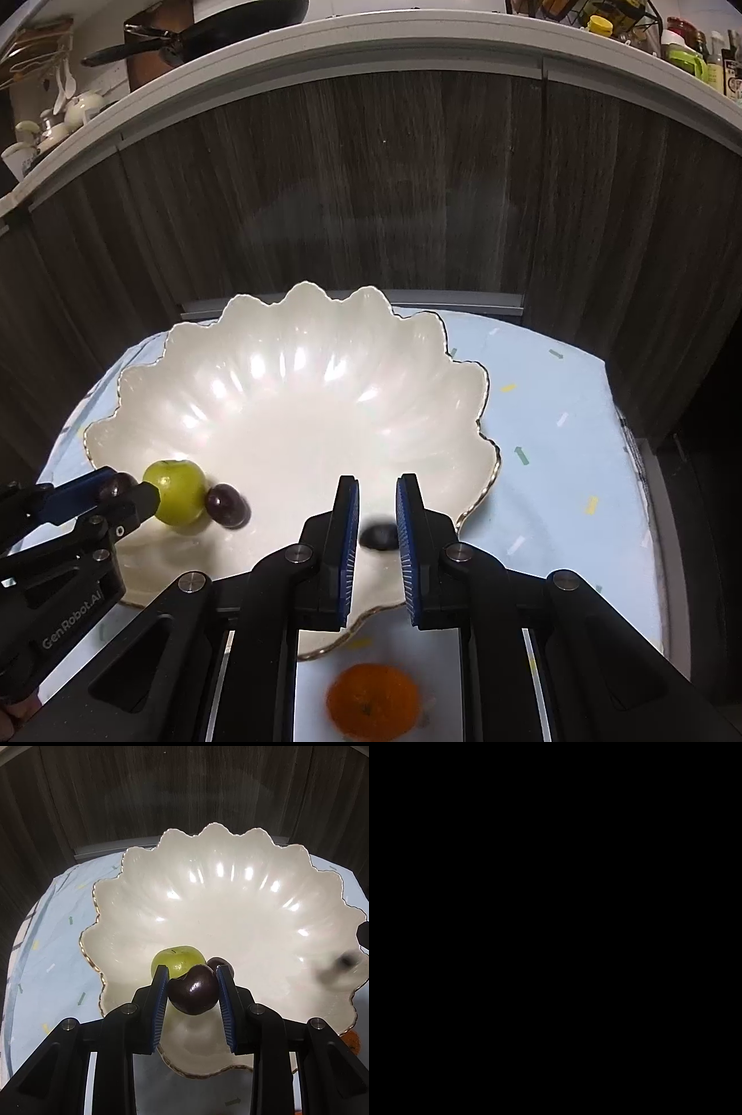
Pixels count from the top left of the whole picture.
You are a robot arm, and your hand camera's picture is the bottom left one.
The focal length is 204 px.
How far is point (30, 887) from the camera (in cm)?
51.8
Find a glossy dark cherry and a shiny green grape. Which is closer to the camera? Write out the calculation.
Glossy dark cherry: pixel (194, 991), depth: about 10.0 cm
Shiny green grape: pixel (177, 959), depth: about 15.6 cm
Compare the depths: 10.0 < 15.6
Closer to the camera: glossy dark cherry
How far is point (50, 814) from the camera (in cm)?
35.0
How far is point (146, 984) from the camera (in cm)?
17.6
